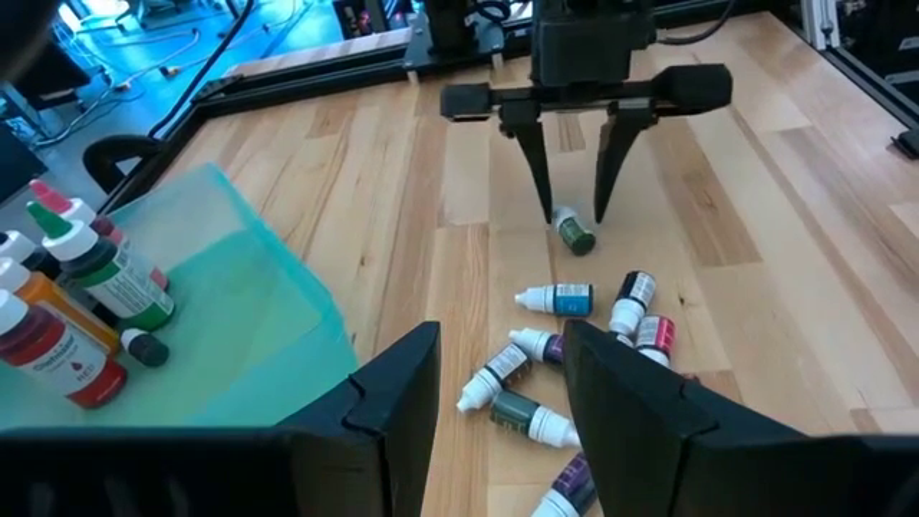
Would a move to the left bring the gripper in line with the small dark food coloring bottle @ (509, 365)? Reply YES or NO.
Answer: NO.
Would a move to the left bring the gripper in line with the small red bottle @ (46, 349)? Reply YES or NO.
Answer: YES.
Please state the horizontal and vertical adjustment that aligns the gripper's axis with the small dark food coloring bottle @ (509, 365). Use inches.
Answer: Right by 0.6in; down by 3.4in.
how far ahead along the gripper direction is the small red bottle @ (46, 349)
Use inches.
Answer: 6.0in.
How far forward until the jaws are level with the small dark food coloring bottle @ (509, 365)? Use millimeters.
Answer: About 128mm.
